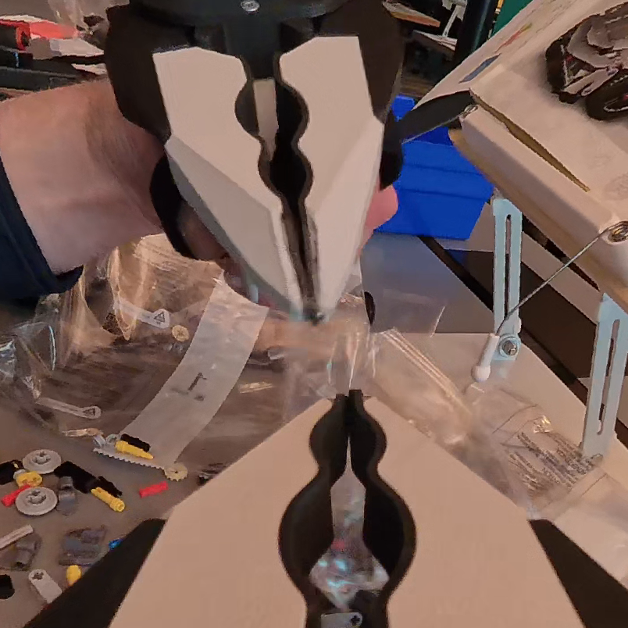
Query: Depth to pixel [301, 336], please.
Result: 46.5 cm
Query: Let me check the distance from pixel [328, 62] to pixel [52, 129].
Result: 15.3 cm
Query: How far off is pixel [443, 46] from whoever took this picture?
Result: 305.7 cm
Query: Estimate the camera's range to pixel [269, 419].
Result: 40.4 cm
Query: please estimate depth for pixel [52, 129]
Result: 30.8 cm
Query: How far is pixel [604, 381] away from pixel [269, 419]?
Result: 20.7 cm
